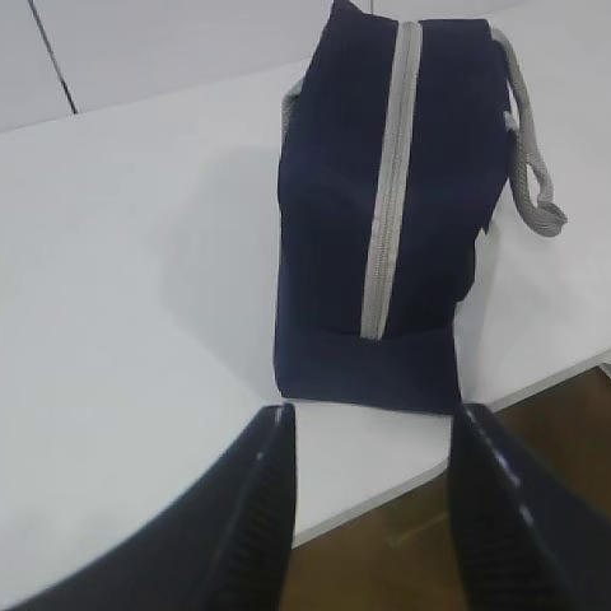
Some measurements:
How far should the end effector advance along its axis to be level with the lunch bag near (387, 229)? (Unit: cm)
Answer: 22.3cm
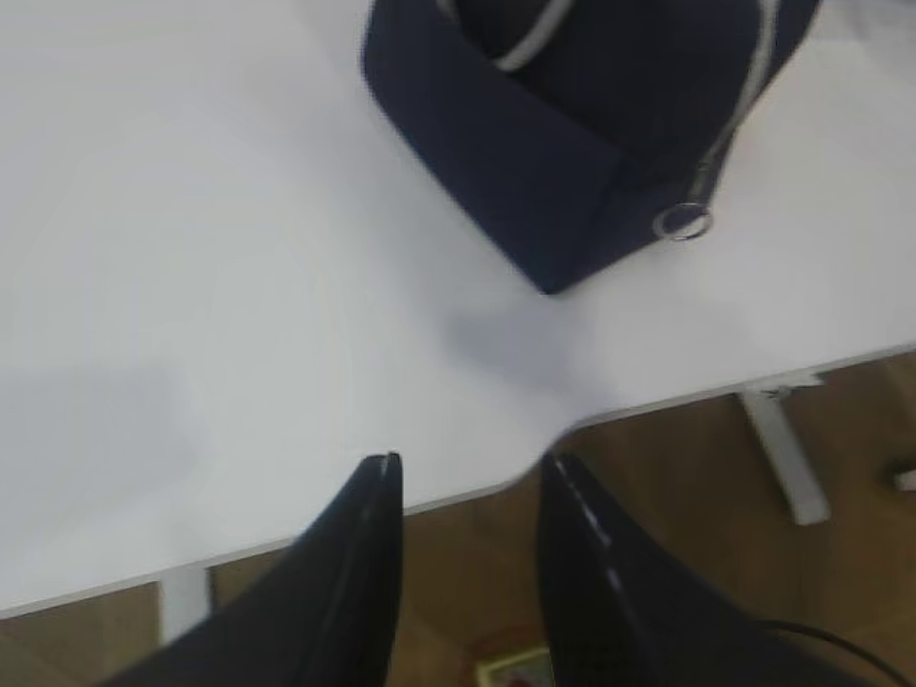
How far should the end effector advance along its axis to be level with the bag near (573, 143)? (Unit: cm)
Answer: 24.9cm
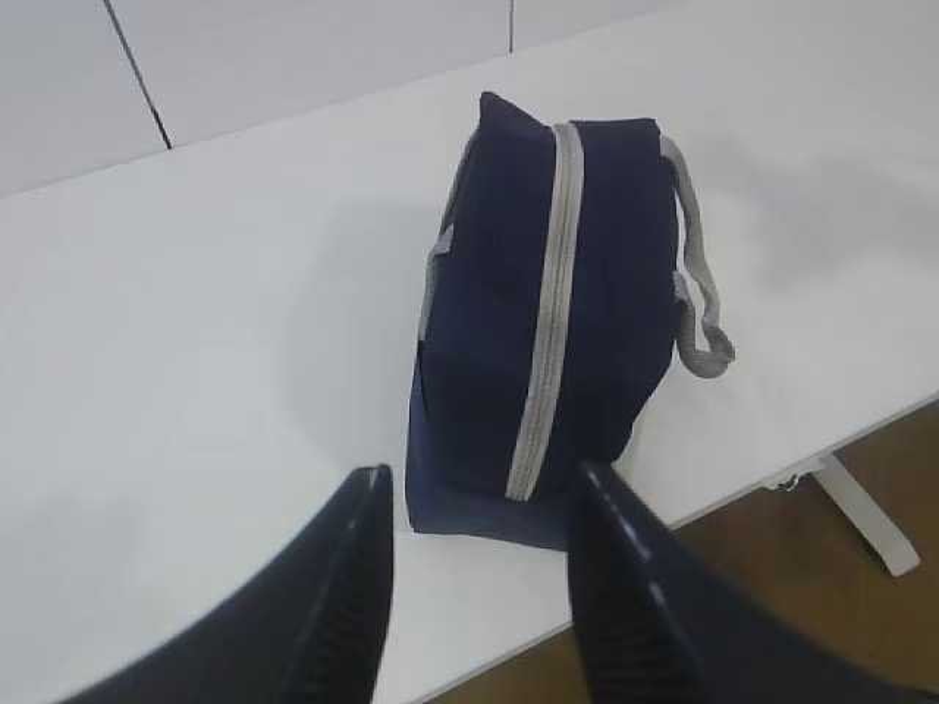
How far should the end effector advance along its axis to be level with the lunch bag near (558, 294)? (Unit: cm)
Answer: 24.0cm
